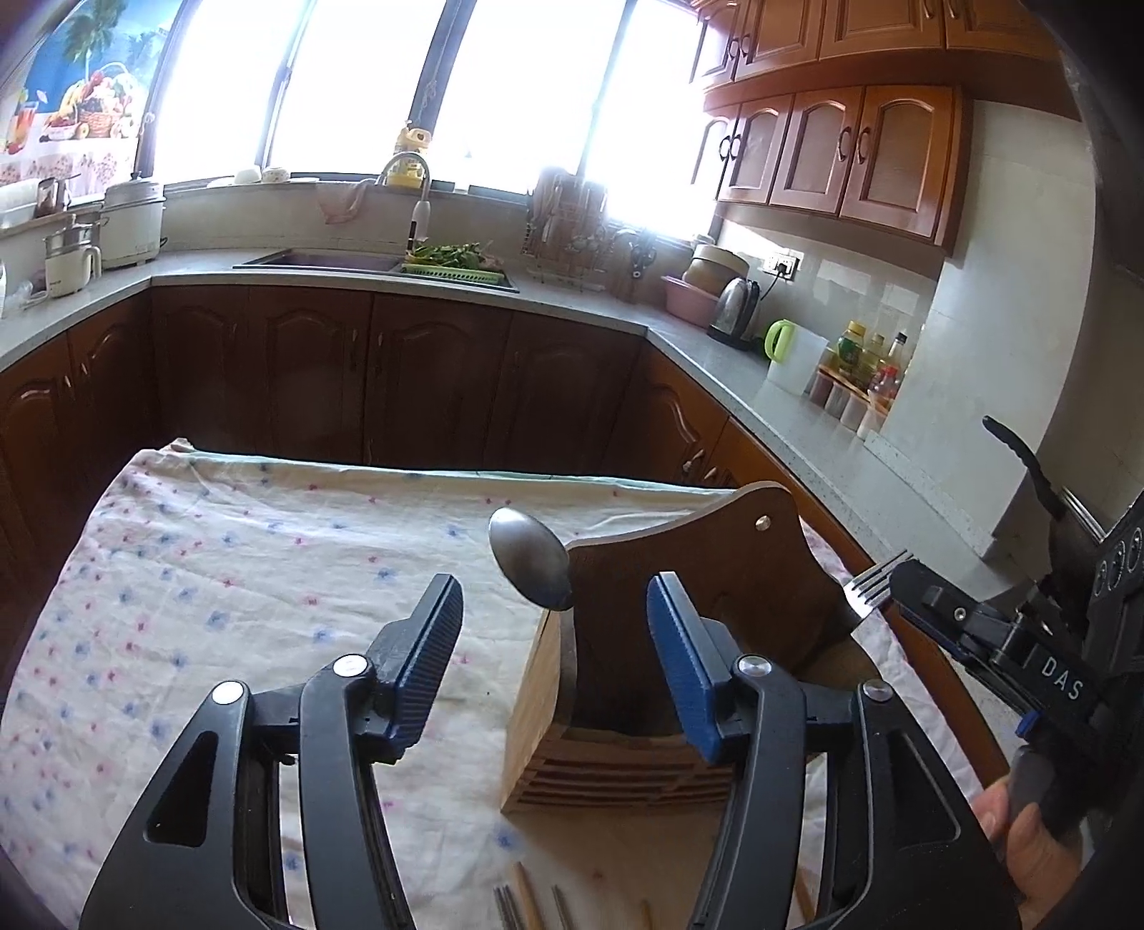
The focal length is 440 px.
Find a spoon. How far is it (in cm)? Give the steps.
Location: (530, 554)
Endpoints: (493, 513), (572, 605)
Apparent size = sqrt((572 - 493)^2 + (605 - 513)^2) = 121 px
Actual size ≈ 3.6 cm
Depth = focal length * actual size / apparent size = 440 * 3.6 / 121 = 13.1 cm
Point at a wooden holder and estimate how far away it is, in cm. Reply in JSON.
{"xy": [578, 760], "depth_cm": 13.3}
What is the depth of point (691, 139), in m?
1.348
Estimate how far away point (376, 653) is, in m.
0.080
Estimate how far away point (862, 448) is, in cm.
74.5
